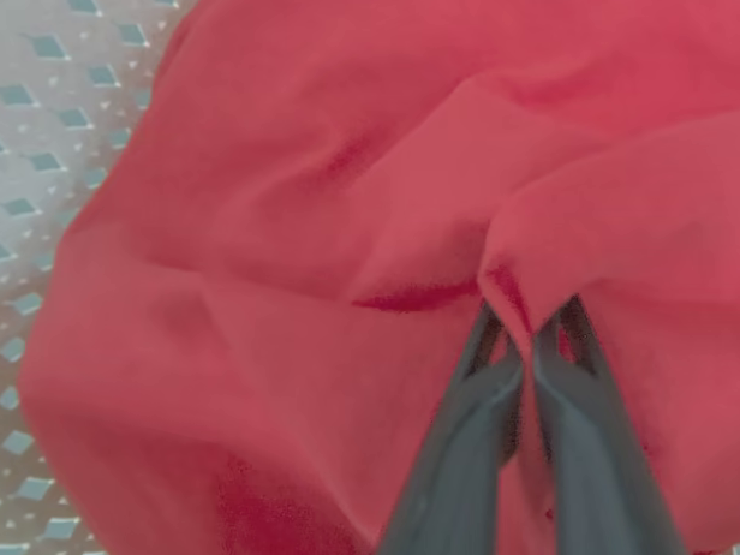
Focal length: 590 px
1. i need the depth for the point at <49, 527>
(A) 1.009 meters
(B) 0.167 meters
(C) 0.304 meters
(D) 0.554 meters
(B) 0.167 meters
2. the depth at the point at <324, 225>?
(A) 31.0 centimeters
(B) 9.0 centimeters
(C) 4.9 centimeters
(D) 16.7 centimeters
(D) 16.7 centimeters
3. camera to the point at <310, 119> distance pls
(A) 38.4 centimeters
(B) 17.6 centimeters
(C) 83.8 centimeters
(B) 17.6 centimeters
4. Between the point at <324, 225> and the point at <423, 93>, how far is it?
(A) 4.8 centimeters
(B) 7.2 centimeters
(A) 4.8 centimeters
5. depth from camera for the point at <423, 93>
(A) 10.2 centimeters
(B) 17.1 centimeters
(B) 17.1 centimeters
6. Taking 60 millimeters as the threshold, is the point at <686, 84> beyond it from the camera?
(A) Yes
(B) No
(A) Yes
